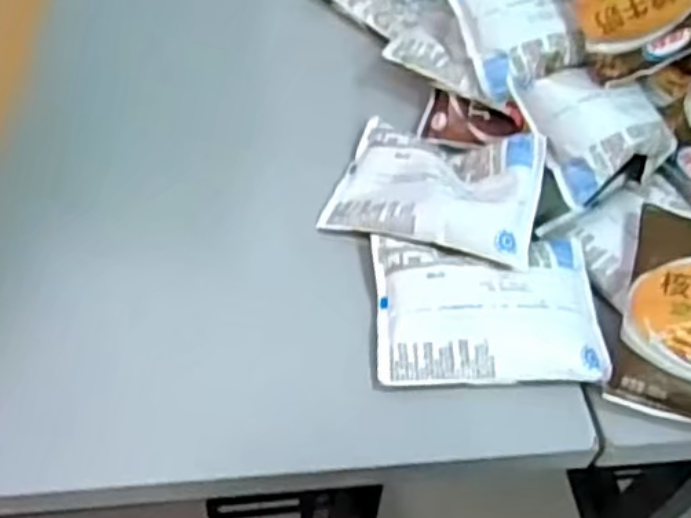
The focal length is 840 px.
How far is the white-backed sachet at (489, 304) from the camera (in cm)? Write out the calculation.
Opposite edges: (375, 316), (596, 312)
True size ≈ 12.8 cm
Size in pixels = √((596 - 375)² + (316 - 312)²) = 221 px
Depth = focal length · true size / size in pixels = 840 · 12.8 / 221 = 48.7 cm
